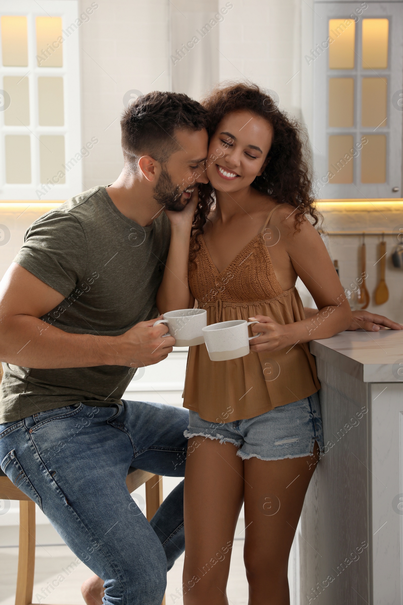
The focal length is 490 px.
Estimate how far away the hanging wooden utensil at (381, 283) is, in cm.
277.5
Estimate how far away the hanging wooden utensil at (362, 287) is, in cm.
277.7
